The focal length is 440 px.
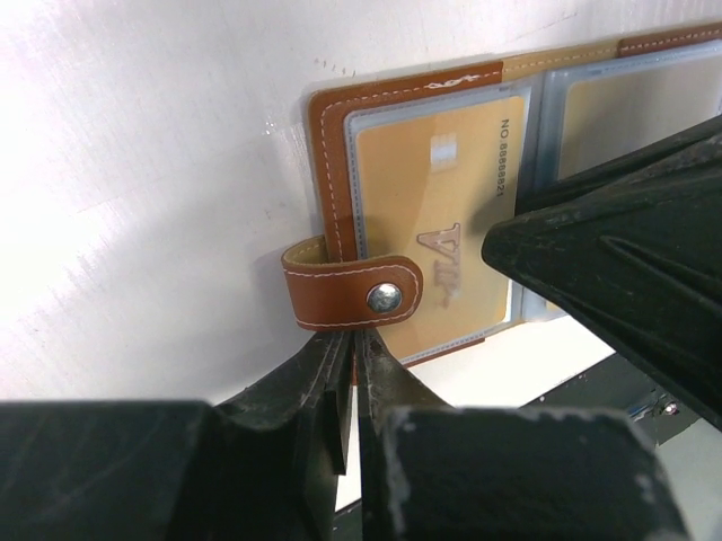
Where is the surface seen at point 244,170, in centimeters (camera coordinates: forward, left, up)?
(11.3, 3.1, 2.7)

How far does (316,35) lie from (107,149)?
5.5 cm

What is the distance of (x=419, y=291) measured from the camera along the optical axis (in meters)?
0.12

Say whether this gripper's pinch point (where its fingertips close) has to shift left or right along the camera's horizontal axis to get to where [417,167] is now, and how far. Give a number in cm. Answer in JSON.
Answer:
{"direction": "right", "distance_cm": 1.9}

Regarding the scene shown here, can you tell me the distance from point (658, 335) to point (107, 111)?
0.461 ft

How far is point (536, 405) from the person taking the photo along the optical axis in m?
0.23

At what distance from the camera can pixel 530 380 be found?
8.33 inches

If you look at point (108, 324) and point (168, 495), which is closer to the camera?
point (168, 495)

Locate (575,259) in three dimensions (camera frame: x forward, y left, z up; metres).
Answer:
(0.117, -0.056, 0.004)

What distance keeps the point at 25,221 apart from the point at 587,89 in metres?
0.15

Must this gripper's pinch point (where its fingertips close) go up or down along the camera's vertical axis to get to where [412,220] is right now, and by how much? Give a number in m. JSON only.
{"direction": "up", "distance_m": 0.032}

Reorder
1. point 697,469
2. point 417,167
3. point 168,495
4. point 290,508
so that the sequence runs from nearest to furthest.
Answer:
point 168,495 < point 290,508 < point 417,167 < point 697,469

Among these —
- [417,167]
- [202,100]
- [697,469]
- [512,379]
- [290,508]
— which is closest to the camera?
[290,508]

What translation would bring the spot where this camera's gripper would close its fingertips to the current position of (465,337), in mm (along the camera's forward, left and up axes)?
(15, -42, -7)

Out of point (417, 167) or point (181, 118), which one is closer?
point (181, 118)

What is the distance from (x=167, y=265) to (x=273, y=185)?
0.04 metres

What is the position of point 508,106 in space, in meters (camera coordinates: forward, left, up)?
(0.126, -0.041, 0.048)

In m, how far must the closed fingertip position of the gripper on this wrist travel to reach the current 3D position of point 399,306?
0.03

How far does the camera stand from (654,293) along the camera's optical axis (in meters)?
0.11

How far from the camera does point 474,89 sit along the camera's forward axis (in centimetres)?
12.1

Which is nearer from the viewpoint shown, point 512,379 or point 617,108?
point 617,108

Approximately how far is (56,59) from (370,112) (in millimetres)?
68

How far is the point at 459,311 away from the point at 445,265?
2.2cm

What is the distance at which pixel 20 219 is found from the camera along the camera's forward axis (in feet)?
0.33

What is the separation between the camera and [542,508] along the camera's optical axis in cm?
3.0

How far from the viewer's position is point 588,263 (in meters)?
0.12

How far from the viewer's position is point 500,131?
128mm
